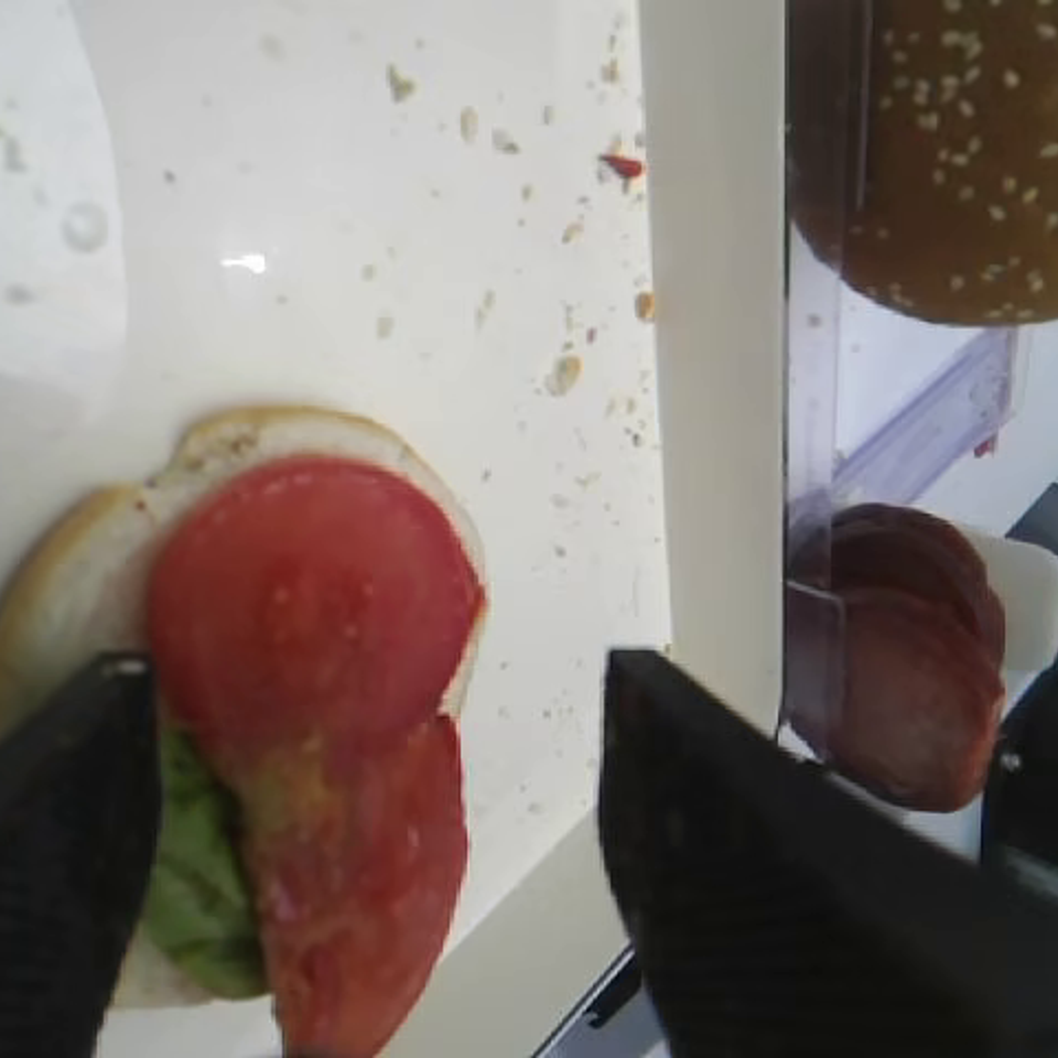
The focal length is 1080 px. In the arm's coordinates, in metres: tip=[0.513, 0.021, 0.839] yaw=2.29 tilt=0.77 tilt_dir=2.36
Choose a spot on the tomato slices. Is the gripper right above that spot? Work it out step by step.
Tomato slices: at (318, 662)
Where the gripper would land: (245, 653)
Gap right in the image ≈ 0.009 m
Gap up in the image ≈ -0.004 m
Image right, in the arm's axes = (cos(yaw), sin(yaw)) = (cos(2.29), sin(2.29)) = (-0.659, 0.752)
Image up, in the arm's axes = (-sin(yaw), cos(yaw)) = (-0.752, -0.659)
Move = gap right × image right + gap up × image up = 0.009 × (-0.659, 0.752) + (-0.004) × (-0.752, -0.659) = (-0.003, 0.009) m
New position = tip + move = (0.513, 0.021) + (-0.003, 0.009) = (0.510, 0.030) m
Length of the move = √((-0.003)² + 0.009²) = 0.009 m
Lined up (within 0.02 m)? 0.009 < 0.02, so yes
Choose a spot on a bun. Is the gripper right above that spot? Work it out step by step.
Bun: at (65, 607)
Where the gripper would land: (245, 653)
Gap right in the image ≈ -0.017 m
Gap up in the image ≈ 0.007 m
Image right, in the arm's axes = (cos(yaw), sin(yaw)) = (cos(2.29), sin(2.29)) = (-0.659, 0.752)
Image up, in the arm's axes = (-sin(yaw), cos(yaw)) = (-0.752, -0.659)
Move = gap right × image right + gap up × image up = -0.017 × (-0.659, 0.752) + 0.007 × (-0.752, -0.659) = (0.006, -0.017) m
New position = tip + move = (0.513, 0.021) + (0.006, -0.017) = (0.519, 0.004) m
Length of the move = √(0.006² + (-0.017)²) = 0.018 m
Lined up (within 0.02 m)? 0.018 < 0.02, so yes
